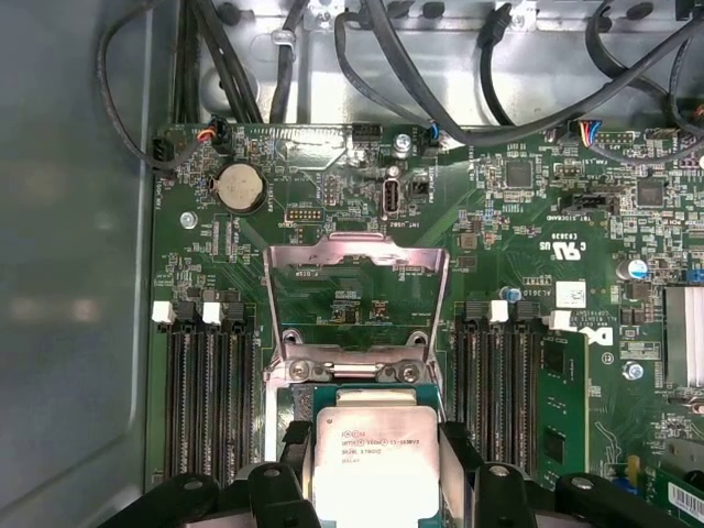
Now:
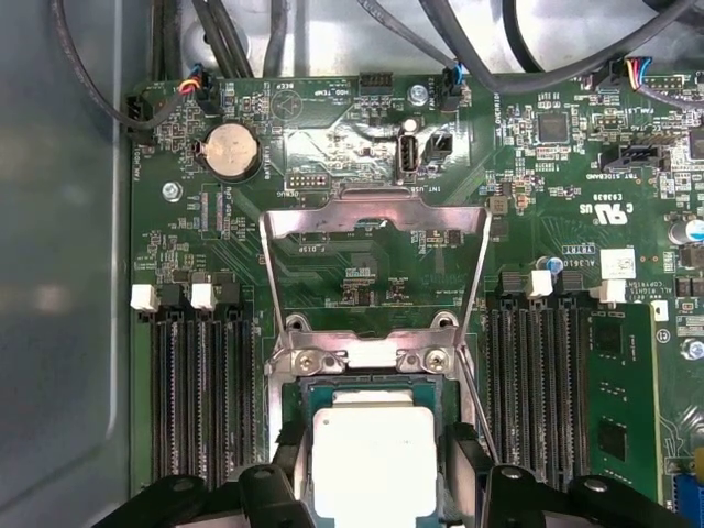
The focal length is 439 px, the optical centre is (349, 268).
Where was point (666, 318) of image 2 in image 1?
[610, 343]
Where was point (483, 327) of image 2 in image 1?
[451, 345]
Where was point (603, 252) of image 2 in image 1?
[558, 284]
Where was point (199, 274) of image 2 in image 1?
[209, 292]
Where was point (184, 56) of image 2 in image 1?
[201, 99]
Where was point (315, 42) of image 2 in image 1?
[315, 90]
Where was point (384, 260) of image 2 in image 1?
[368, 285]
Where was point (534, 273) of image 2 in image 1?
[493, 302]
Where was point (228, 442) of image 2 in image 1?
[230, 437]
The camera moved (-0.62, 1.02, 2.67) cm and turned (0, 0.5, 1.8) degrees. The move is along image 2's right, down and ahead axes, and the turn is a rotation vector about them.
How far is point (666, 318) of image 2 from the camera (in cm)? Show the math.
In image 1: (610, 343)
Lens distortion: small
With the camera's turn undone = (610, 343) rotated by (0, -0.5, -1.8) degrees = (607, 334)
Shift in x = 607 − 666 = -59 px
Pixels from centre = 607 − 349 = 258 px
Depth = (focal length × move right − pixels from centre × move ahead) ÷ shift = (439 × (-0.62) − 258 × 2.67) ÷ (-59) = (-272.18 − 688.86) ÷ (-59) = -961.04 ÷ (-59) = 16.3 cm
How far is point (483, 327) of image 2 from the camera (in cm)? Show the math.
In image 1: (451, 345)
Lens distortion: small
With the camera's turn undone = (451, 345) rotated by (0, -0.5, -1.8) degrees = (449, 342)
Shift in x = 449 − 483 = -34 px
Pixels from centre = 449 − 349 = 100 px
Depth = (focal length × move right − pixels from centre × move ahead) ÷ shift = (439 × (-0.62) − 100 × 2.67) ÷ (-34) = (-272.18 − 267) ÷ (-34) = -539.18 ÷ (-34) = 15.9 cm
